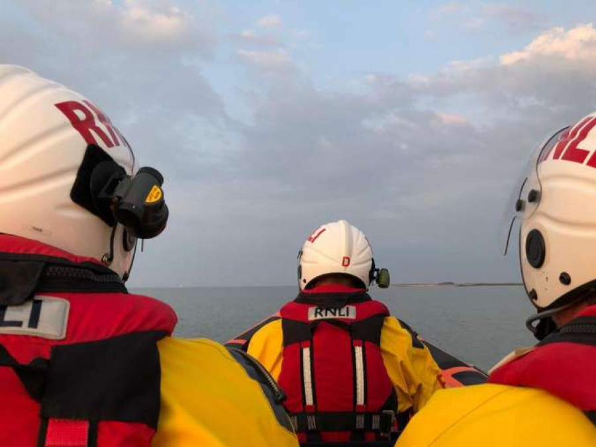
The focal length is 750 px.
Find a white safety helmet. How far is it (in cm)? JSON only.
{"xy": [336, 254], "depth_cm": 278.3}
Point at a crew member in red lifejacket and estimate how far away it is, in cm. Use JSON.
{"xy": [343, 346], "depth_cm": 241.9}
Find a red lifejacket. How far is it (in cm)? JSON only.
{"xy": [336, 365], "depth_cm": 239.4}
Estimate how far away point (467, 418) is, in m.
1.311
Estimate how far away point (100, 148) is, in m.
1.479
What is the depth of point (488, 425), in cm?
128.7
